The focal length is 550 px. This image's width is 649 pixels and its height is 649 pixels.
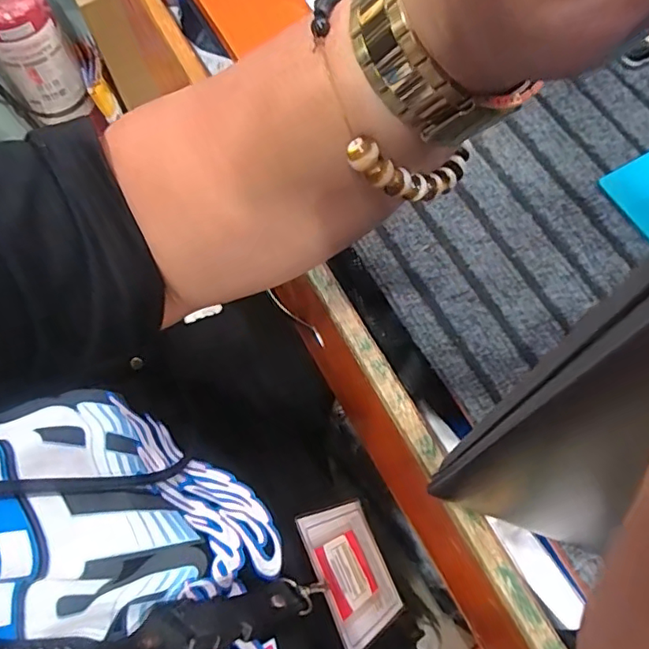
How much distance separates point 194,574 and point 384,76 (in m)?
0.247

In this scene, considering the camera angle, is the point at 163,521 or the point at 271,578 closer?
the point at 163,521

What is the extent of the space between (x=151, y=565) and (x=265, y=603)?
0.337 feet

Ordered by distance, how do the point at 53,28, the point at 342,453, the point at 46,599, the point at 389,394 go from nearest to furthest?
the point at 46,599 < the point at 389,394 < the point at 342,453 < the point at 53,28

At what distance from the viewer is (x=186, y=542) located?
0.880 feet

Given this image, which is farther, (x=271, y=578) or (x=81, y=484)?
(x=271, y=578)

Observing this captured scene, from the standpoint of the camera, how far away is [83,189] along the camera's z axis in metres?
0.266

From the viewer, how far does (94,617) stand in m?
0.247

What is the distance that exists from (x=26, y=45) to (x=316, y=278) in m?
1.073

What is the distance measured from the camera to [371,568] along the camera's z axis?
44.8 cm

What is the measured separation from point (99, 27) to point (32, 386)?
46.39 inches

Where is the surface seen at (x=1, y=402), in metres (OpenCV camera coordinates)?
(-0.140, 0.034, 0.238)

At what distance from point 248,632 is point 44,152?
0.265 metres

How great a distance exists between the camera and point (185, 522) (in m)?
0.282

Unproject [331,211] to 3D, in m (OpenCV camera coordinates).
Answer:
(0.003, -0.045, 0.221)

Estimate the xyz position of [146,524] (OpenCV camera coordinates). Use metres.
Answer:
(-0.083, 0.093, 0.255)

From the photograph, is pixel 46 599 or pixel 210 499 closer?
pixel 46 599

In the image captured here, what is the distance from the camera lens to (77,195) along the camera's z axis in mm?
265

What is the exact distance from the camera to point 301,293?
527 mm

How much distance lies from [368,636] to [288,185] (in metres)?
0.327

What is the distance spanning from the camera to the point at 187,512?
0.961ft

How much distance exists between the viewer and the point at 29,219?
243 millimetres

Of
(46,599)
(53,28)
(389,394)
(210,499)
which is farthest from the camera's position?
(53,28)
